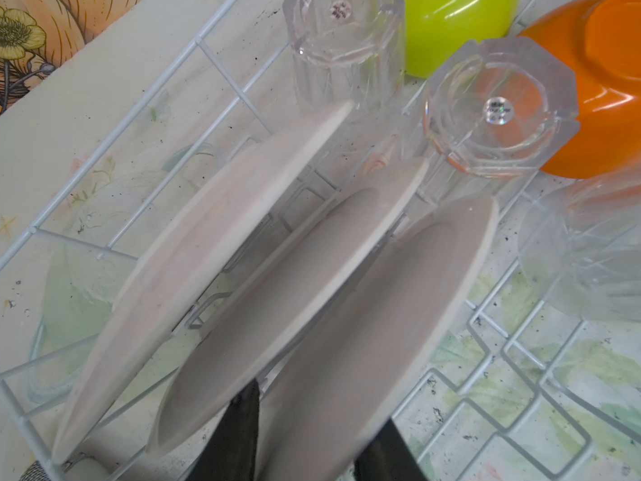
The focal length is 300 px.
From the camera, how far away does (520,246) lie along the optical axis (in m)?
0.23

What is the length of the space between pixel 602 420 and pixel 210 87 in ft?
1.32

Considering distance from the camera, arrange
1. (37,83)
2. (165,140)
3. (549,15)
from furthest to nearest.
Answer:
(37,83)
(165,140)
(549,15)

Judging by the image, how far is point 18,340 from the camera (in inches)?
11.23

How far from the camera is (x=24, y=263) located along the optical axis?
29.6 cm

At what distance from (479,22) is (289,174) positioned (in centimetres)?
20.6

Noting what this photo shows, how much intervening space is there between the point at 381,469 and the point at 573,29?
236 millimetres

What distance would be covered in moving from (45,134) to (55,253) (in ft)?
0.42

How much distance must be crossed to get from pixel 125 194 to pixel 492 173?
0.31 meters

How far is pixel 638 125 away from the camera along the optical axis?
180mm

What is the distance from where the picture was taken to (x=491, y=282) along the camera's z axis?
0.781ft

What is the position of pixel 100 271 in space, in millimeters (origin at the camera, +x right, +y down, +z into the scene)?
(-212, 27, 283)

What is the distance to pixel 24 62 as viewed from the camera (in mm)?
322

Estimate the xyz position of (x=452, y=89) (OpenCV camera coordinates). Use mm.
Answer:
(63, -69, 146)

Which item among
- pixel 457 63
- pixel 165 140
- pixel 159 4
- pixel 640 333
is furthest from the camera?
pixel 159 4

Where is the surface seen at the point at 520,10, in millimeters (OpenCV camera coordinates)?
(175, -189, 263)

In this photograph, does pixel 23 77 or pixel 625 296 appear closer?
pixel 625 296

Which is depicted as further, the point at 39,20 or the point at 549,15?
the point at 39,20

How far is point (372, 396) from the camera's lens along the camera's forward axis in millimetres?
71

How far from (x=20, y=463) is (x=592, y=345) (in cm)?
47.3

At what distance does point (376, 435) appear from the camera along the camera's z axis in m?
0.07

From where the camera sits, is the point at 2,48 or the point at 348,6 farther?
the point at 2,48

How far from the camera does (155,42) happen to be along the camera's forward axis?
12.30 inches
